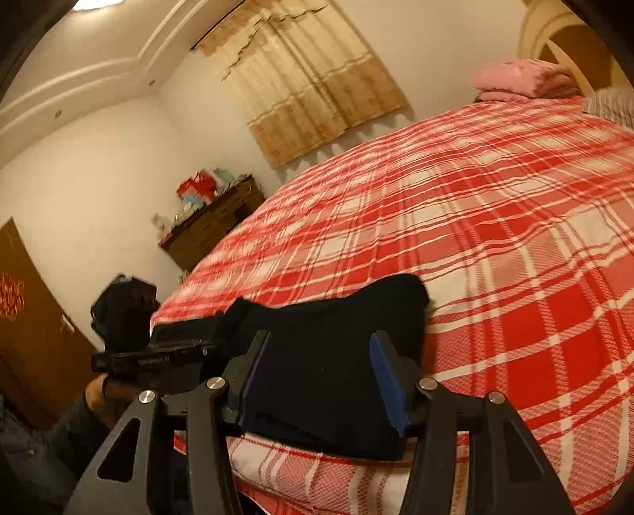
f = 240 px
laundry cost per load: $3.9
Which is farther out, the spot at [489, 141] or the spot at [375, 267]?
spot at [489, 141]
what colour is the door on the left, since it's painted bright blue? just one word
brown
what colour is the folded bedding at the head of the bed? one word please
pink
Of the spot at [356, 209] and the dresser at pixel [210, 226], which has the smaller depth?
spot at [356, 209]
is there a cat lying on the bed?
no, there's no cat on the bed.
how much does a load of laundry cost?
$3.9 per load
